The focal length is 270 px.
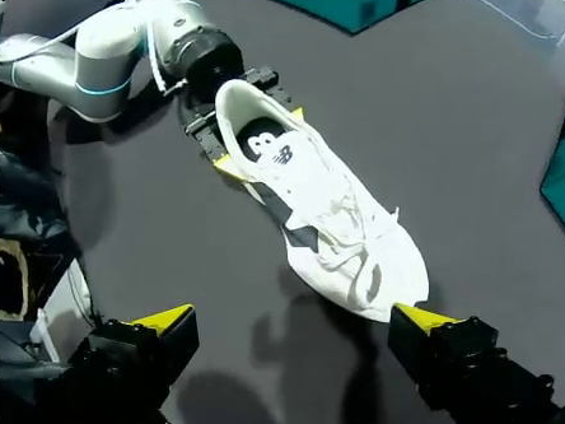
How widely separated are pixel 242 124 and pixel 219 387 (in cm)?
31.4

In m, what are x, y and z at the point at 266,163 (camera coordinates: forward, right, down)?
(0.234, -0.014, -0.042)

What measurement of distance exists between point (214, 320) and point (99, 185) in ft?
1.02

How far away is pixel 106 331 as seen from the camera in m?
0.07

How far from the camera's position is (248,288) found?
0.30 m

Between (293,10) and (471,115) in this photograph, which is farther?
(293,10)

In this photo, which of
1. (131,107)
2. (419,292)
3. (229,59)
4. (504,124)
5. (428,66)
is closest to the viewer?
(419,292)

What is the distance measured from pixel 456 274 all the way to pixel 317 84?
320 millimetres

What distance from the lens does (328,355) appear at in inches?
10.51

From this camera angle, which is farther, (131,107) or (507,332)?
(131,107)

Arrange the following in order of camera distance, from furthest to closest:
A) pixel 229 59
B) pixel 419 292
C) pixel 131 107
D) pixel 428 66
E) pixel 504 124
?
1. pixel 131 107
2. pixel 428 66
3. pixel 504 124
4. pixel 229 59
5. pixel 419 292

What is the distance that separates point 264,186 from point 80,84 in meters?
0.32

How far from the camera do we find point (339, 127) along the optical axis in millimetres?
339

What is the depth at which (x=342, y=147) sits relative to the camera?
33.1cm

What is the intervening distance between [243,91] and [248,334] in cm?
26.3

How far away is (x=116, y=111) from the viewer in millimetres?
359

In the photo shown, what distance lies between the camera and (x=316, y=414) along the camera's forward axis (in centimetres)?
24.8

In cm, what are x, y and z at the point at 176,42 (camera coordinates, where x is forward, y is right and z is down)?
(27.4, -13.6, -21.3)

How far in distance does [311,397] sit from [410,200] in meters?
0.26

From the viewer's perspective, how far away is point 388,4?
1.178ft

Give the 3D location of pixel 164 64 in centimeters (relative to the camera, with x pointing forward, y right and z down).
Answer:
(29.9, -16.0, -19.8)

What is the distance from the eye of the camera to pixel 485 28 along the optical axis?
0.35 m

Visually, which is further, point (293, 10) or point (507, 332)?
point (293, 10)
